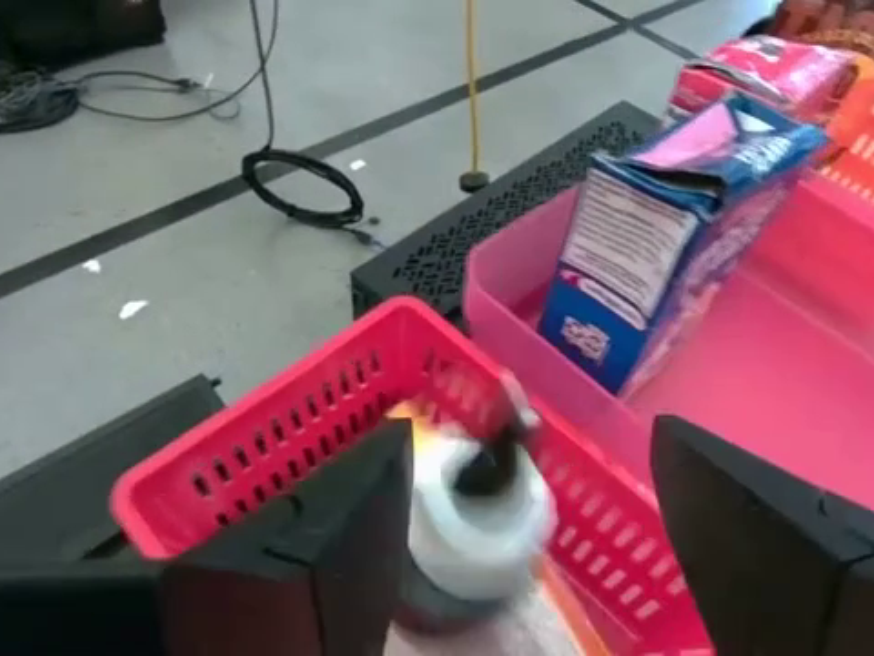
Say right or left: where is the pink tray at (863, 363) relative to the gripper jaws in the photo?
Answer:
right
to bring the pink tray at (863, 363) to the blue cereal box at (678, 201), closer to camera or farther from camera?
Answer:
closer
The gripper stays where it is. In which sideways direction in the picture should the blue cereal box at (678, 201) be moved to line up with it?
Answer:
left
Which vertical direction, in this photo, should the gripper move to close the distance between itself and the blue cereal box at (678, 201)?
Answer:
up
